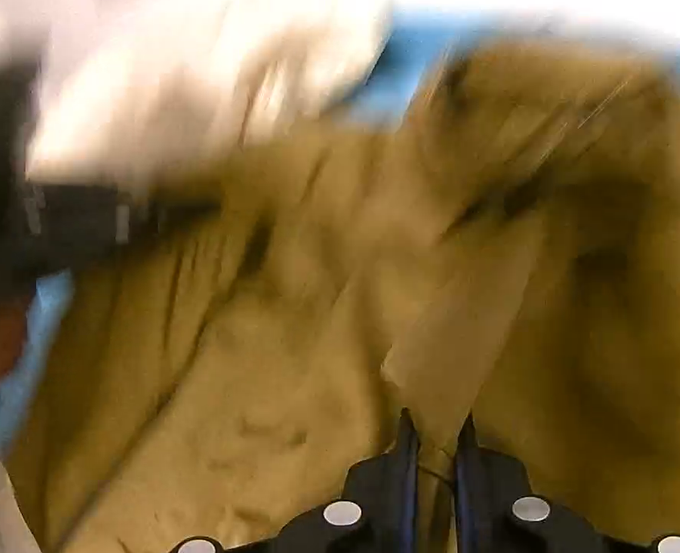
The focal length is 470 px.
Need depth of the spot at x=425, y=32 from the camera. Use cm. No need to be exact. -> About 38 cm.
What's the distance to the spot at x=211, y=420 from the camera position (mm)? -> About 196 mm.
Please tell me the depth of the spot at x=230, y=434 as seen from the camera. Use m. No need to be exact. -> About 0.19 m.
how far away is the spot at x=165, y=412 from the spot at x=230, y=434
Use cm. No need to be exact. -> About 4 cm.
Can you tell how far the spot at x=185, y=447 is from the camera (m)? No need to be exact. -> About 0.19 m.
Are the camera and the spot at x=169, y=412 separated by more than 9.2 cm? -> Yes.
